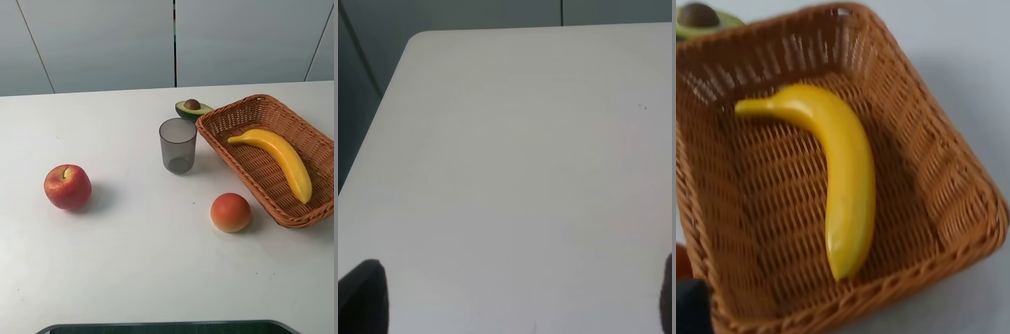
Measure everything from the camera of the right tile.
The breadth of the basket at 959,174 is about 202 millimetres.
From where the picture was taken, the basket at 959,174 is about 407 millimetres away.
